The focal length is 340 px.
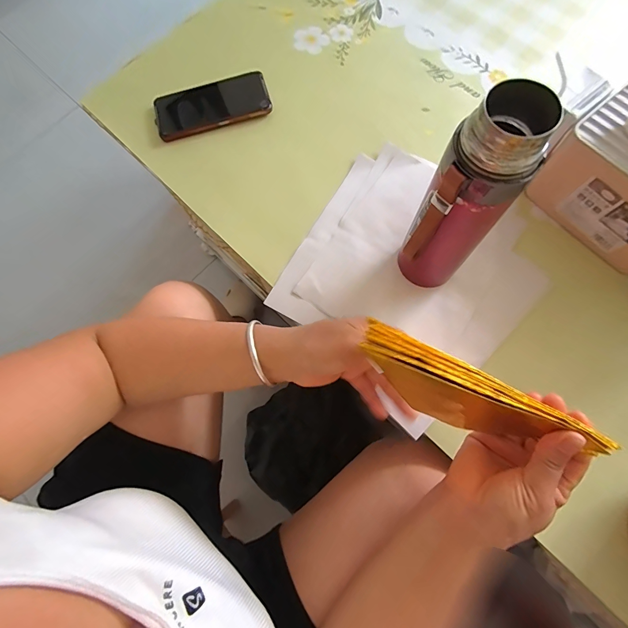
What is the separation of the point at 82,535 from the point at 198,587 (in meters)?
0.10

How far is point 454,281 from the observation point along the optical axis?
1.317 ft

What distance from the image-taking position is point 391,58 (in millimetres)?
525

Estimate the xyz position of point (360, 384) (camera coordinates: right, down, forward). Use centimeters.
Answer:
(4.7, 7.1, 34.0)

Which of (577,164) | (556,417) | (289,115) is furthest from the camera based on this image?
(289,115)

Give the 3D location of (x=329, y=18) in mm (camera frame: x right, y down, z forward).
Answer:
(25, -477, 547)

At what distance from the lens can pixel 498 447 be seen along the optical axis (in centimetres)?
28.8

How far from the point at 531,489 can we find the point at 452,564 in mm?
85

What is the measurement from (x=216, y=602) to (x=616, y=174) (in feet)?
1.75

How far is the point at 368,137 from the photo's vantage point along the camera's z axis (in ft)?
1.84

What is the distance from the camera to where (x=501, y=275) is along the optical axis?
0.40 metres

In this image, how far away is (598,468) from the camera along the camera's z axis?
357 mm

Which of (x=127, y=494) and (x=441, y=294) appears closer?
(x=127, y=494)

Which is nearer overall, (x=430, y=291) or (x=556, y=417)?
(x=556, y=417)

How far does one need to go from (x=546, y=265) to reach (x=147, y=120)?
1.890ft

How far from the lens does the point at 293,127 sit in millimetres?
524

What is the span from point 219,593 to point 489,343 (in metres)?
0.35

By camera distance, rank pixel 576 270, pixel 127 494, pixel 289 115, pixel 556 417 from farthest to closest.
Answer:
pixel 289 115
pixel 576 270
pixel 127 494
pixel 556 417

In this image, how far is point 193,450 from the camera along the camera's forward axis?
17.11 inches

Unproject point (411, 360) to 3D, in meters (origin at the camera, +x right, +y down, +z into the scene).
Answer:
(0.071, 0.034, 0.247)

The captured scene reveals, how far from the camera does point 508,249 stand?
0.41 meters

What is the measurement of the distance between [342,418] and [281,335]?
1.485 ft

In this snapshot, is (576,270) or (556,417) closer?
(556,417)
